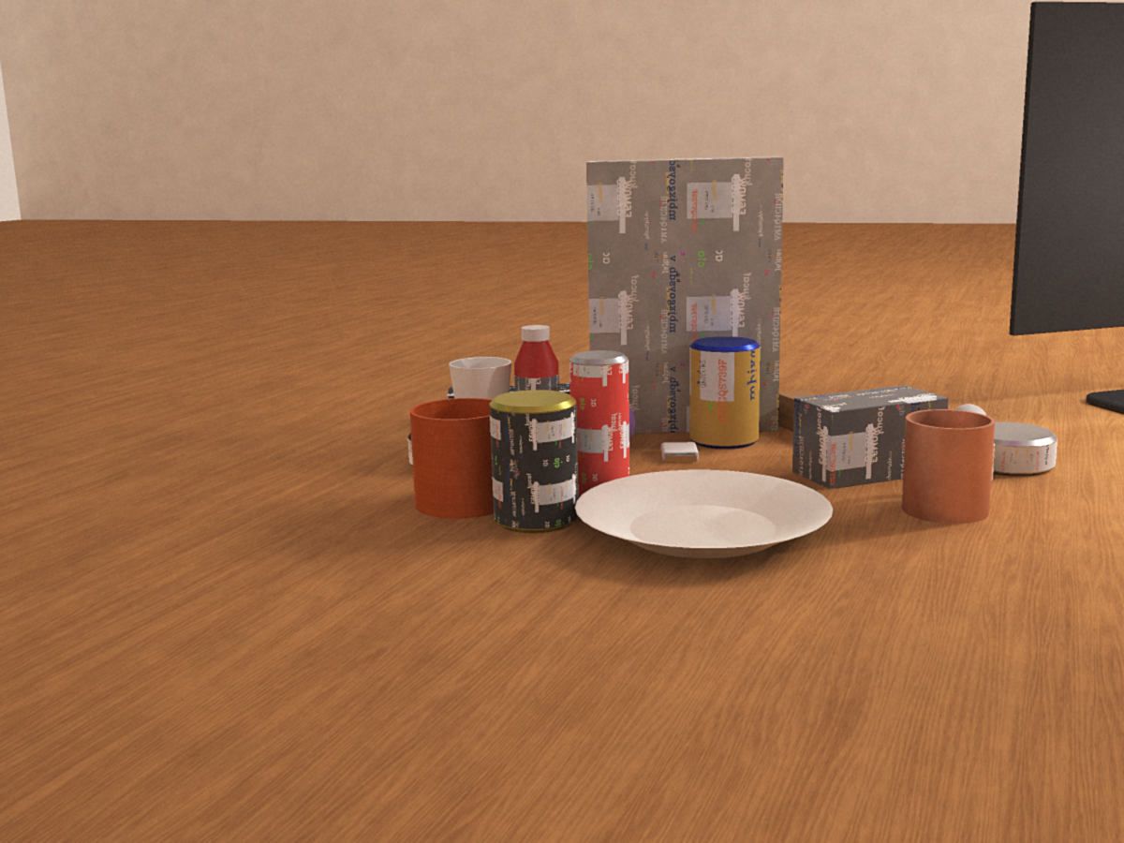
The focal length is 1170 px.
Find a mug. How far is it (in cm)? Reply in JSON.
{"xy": [452, 458], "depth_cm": 102.0}
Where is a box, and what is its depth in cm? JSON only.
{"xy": [684, 273], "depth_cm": 126.9}
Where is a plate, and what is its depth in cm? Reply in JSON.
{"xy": [703, 511], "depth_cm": 102.1}
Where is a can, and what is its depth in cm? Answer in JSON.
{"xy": [1023, 450], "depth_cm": 110.5}
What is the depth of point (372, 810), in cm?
58.3
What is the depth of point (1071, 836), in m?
0.547
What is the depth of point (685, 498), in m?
1.048
